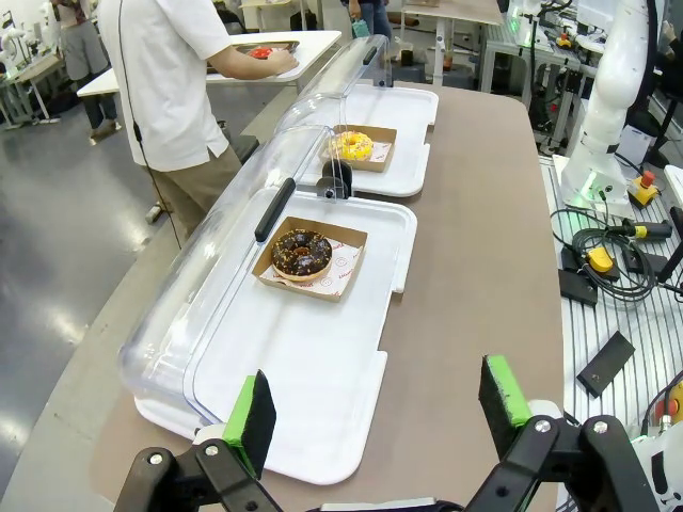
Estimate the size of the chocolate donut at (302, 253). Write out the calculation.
True span ≈ 8.8 cm
Edge pixels: (272, 254), (331, 254)
Span in the image = 331 − 272 = 59 px
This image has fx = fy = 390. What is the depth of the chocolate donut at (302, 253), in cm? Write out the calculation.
Distance from the camera = focal length × true span ÷ span in the image = 390 × 8.8 ÷ 59 = 58.2 cm
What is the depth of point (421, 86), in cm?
101.9
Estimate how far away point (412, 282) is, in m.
0.577
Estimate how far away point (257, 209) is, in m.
0.411
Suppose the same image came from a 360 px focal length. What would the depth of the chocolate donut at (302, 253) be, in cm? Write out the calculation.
Distance from the camera = focal length × true span ÷ span in the image = 360 × 8.8 ÷ 59 = 53.7 cm
